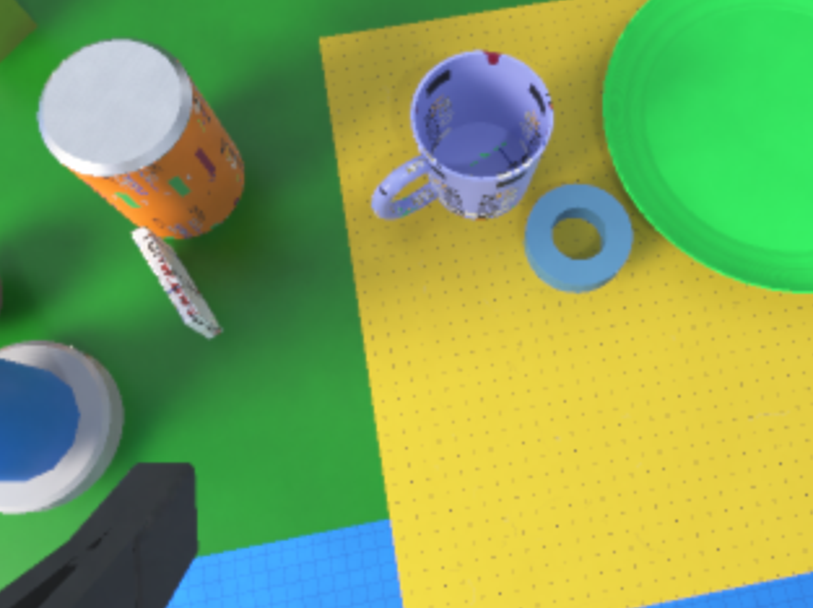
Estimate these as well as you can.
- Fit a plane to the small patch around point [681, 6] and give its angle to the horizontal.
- Approximately 24°
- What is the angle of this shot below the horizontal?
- Approximately 77°
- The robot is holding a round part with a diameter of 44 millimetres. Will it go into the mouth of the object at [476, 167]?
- Yes
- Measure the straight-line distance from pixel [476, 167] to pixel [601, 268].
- Approximately 97 millimetres
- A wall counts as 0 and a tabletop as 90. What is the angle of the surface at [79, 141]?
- Approximately 89°
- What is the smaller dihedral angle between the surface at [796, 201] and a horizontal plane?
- Approximately 0°
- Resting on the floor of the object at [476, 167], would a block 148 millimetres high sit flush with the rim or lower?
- No
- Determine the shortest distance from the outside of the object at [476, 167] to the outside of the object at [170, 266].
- Approximately 106 millimetres
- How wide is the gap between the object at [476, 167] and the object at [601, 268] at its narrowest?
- Approximately 10 millimetres
